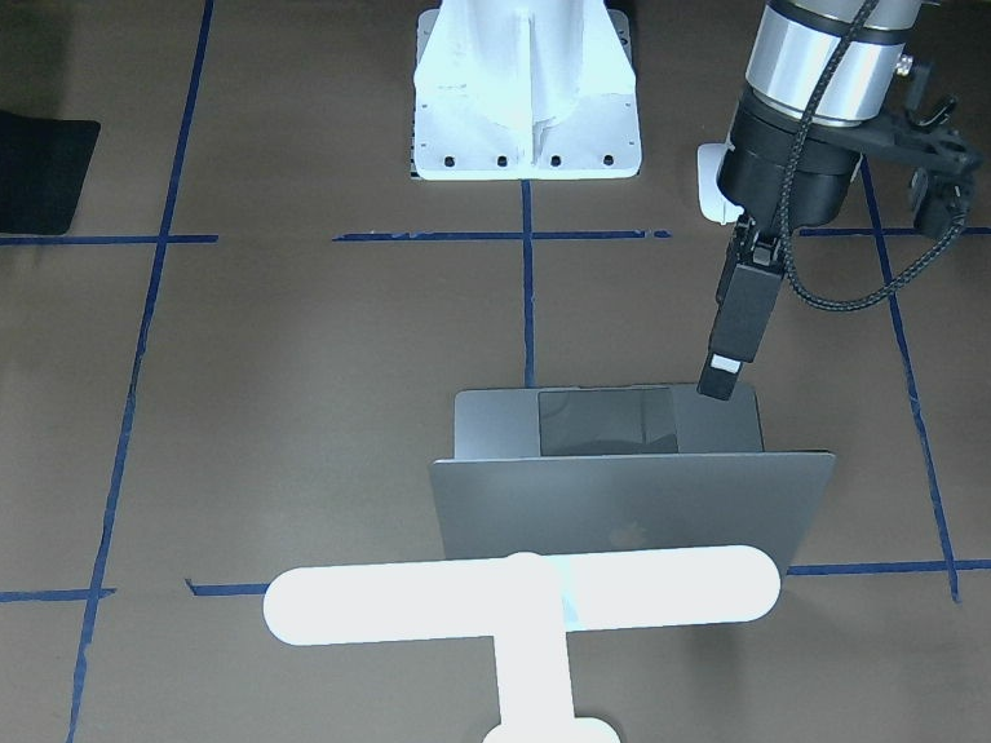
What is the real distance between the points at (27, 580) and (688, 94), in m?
0.890
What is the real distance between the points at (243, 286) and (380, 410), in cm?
21.7
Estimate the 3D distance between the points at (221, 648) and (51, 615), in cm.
16.0
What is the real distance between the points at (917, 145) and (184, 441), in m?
0.716
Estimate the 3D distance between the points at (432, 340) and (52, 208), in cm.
45.6
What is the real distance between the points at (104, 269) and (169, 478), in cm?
27.2
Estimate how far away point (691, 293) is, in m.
0.974
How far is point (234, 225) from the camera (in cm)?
98.2
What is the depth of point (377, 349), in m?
0.930
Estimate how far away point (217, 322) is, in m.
0.931
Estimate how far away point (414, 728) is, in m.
0.777
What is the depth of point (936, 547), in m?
0.872
